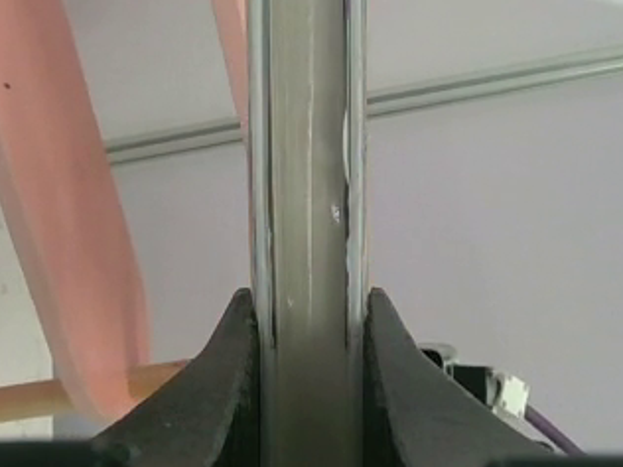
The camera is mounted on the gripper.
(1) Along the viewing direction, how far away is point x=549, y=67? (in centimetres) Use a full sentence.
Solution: From the viewpoint of this photo, point x=549, y=67 is 97.3cm away.
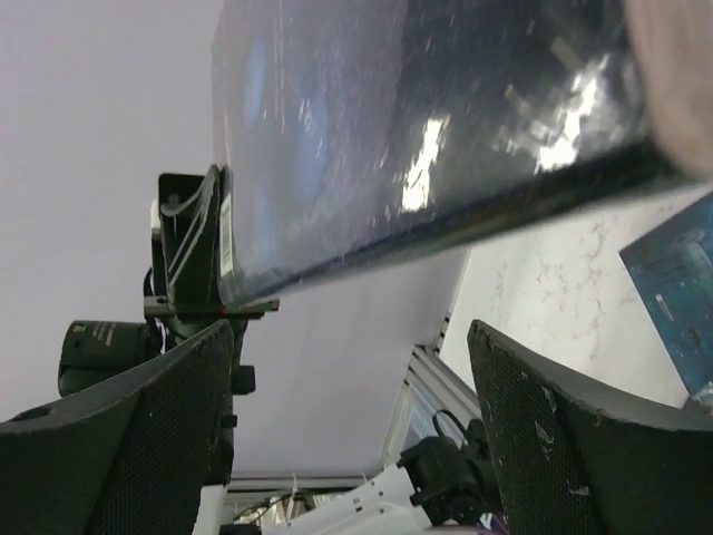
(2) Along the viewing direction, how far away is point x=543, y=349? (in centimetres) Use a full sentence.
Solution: From the viewpoint of this photo, point x=543, y=349 is 54.6cm away.
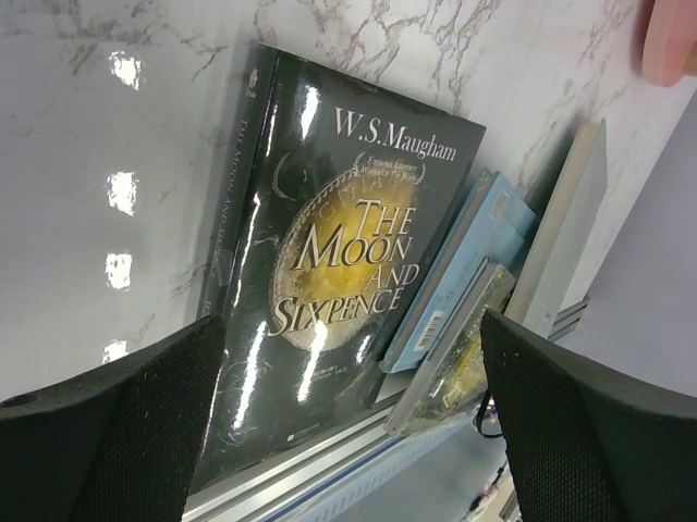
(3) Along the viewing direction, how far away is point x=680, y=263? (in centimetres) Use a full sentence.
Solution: From the viewpoint of this photo, point x=680, y=263 is 68.1cm away.
